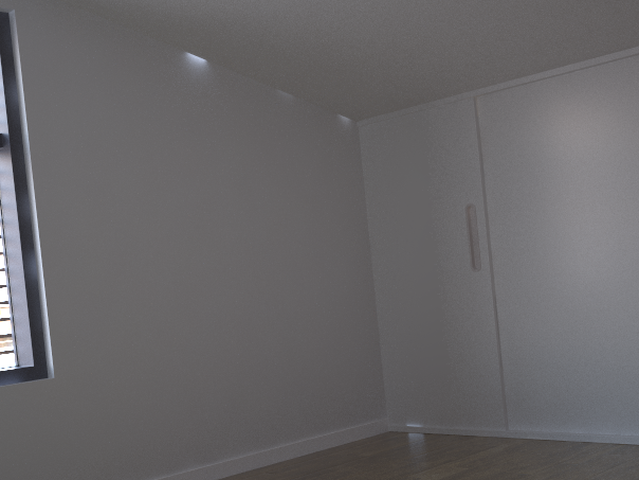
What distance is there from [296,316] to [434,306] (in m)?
0.76

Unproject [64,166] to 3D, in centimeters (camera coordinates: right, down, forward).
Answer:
(-109, -31, 396)

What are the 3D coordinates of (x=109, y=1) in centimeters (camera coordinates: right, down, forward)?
(-90, -101, 404)

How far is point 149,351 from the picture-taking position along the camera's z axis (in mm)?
4174

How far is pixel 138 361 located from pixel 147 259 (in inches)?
18.4

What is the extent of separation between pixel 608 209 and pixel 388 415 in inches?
67.6

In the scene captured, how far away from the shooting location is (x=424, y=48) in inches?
172

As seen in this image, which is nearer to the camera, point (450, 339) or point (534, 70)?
point (534, 70)

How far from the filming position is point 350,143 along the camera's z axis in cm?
532

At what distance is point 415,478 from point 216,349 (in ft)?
3.71

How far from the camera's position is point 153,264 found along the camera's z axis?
4.24m

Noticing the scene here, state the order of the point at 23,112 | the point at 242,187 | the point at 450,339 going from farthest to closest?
the point at 450,339 > the point at 242,187 > the point at 23,112

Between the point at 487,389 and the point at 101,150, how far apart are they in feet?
7.50

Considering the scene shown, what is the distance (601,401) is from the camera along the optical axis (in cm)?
445

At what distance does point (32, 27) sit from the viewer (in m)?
3.93

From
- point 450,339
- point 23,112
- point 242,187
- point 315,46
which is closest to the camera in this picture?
point 23,112

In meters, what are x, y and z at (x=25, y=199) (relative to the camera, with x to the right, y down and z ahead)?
(-1.23, -0.17, 3.87)

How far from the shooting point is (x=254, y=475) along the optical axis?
4.38m

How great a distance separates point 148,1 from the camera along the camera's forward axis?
4020 millimetres

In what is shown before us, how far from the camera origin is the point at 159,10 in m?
4.10

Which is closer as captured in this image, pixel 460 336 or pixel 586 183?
pixel 586 183

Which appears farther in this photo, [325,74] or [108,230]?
[325,74]

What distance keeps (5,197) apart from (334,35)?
1610mm
